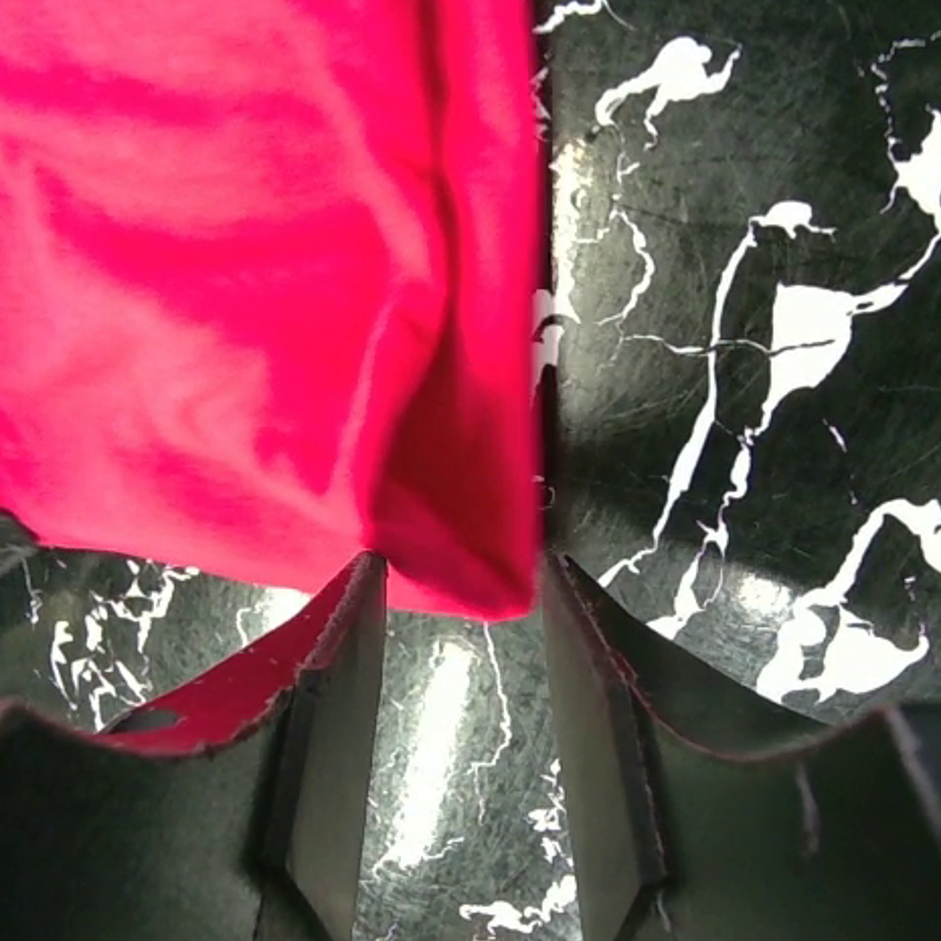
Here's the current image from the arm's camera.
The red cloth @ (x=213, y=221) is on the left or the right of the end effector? left
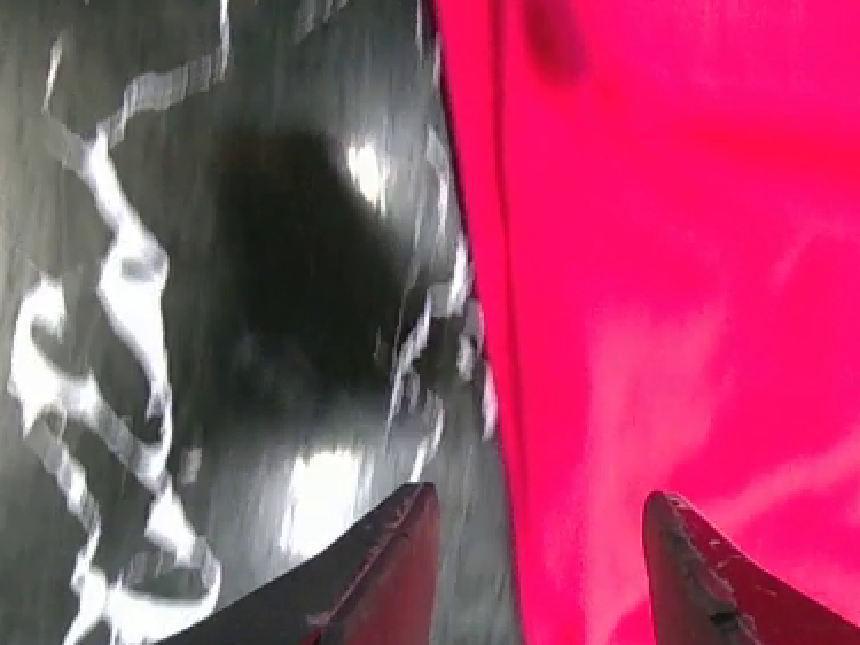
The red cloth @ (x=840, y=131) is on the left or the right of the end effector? right
